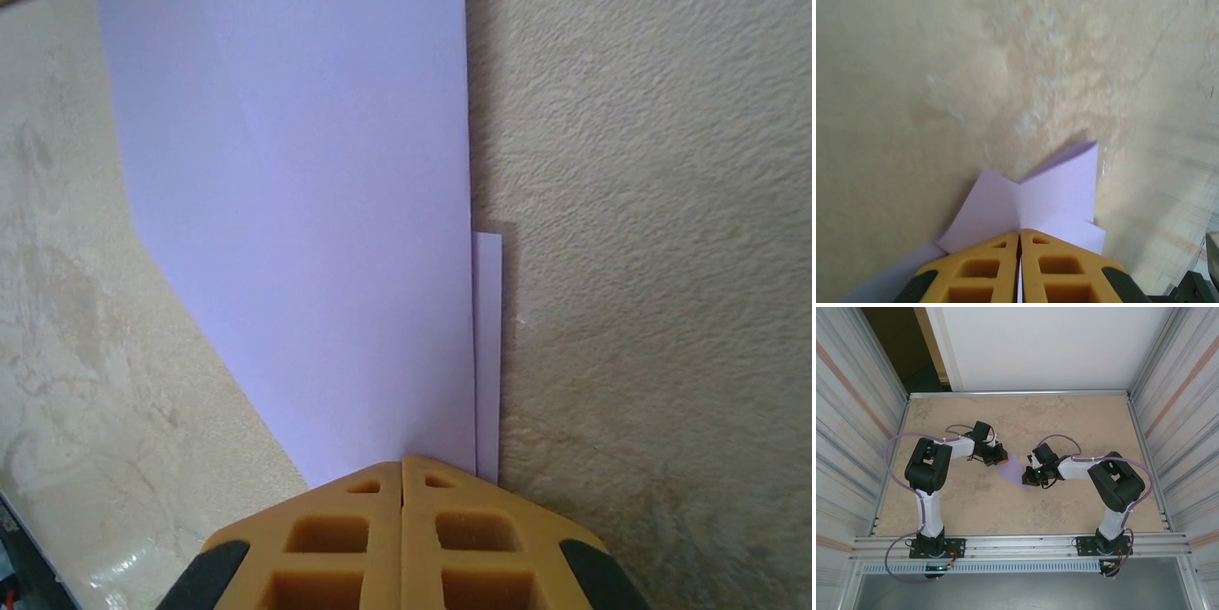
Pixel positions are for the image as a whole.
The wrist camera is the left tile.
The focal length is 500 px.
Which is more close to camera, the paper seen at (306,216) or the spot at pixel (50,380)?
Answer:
The nearer one is the paper seen at (306,216).
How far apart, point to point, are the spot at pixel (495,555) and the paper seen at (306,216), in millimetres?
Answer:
66 millimetres or so.
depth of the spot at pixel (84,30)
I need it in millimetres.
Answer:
It's roughly 131 millimetres from the lens.
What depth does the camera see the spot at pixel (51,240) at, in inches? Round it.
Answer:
Roughly 7 inches from the viewpoint.
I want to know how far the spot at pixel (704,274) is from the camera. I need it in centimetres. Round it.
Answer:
Close to 6 centimetres.
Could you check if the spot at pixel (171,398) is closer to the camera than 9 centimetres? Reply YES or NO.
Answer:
NO
